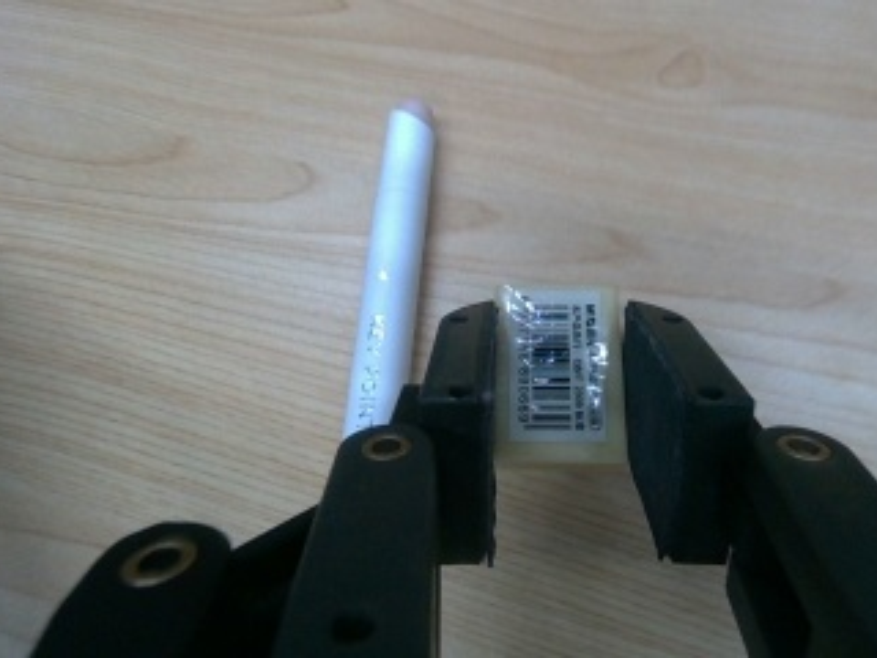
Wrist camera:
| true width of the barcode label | 1.6 cm |
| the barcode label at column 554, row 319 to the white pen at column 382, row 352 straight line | 3.9 cm |
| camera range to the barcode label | 10.8 cm |
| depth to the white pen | 12.6 cm |
